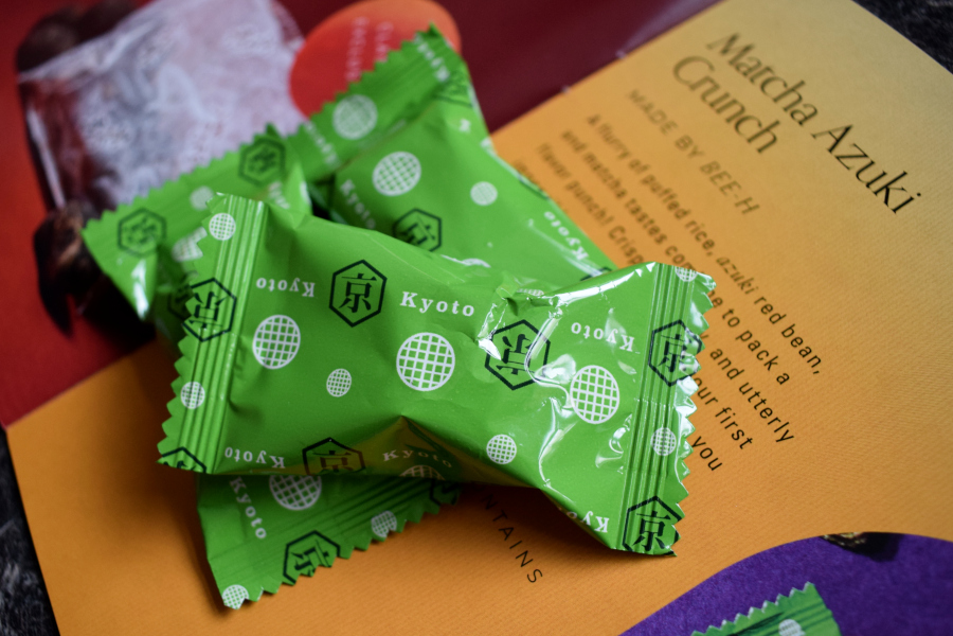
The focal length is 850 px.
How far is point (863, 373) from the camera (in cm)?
13.2
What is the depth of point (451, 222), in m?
0.14
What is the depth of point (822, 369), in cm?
13.3
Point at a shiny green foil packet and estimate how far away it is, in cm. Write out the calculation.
Pixel: (438, 370)
Opposite edges: (189, 328), (693, 408)
Size in the image = sqrt((693 - 189)^2 + (408 - 328)^2) = 510 px
Actual size: about 7.5 cm
Depth = focal length * actual size / size in the image = 850 * 7.5 / 510 = 12.5 cm
